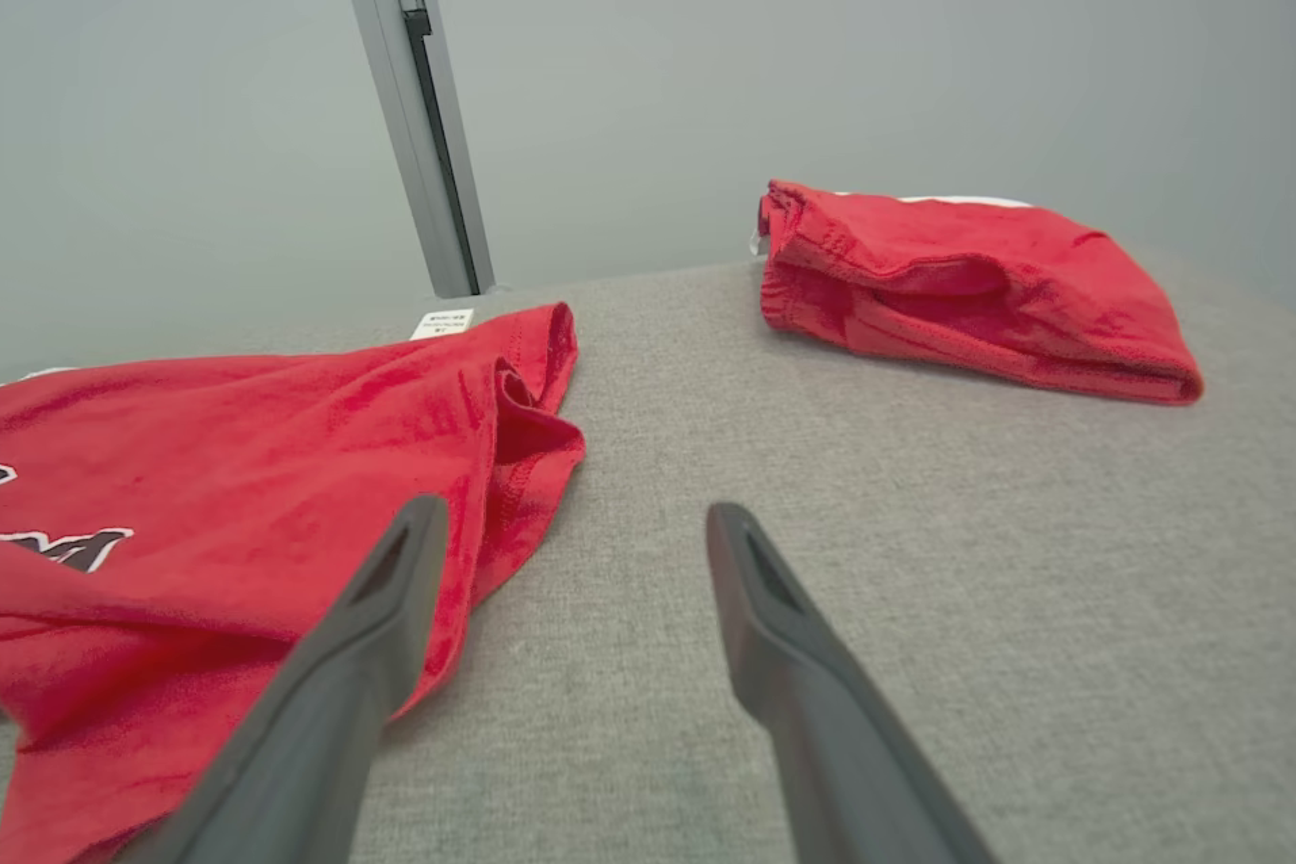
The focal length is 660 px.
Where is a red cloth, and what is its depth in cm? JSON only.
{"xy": [981, 286], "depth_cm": 22.8}
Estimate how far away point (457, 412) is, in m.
0.22
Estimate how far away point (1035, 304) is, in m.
0.22
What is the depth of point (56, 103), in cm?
55.6
